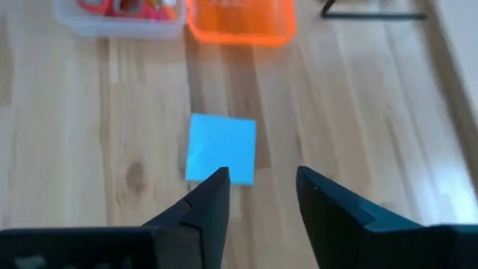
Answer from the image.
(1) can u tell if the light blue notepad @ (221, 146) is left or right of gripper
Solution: Left.
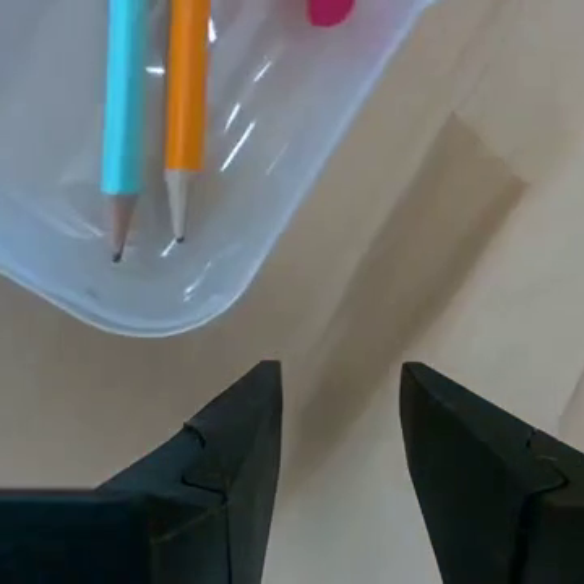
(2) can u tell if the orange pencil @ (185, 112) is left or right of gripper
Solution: Left.
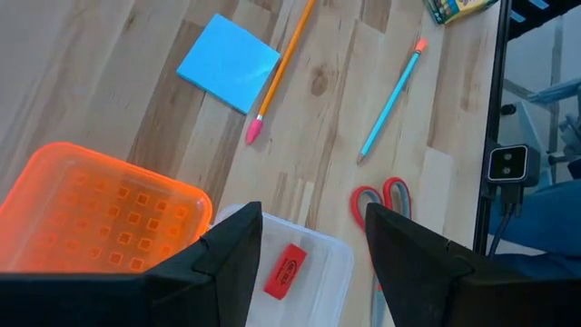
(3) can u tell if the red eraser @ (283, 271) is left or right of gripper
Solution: Left.
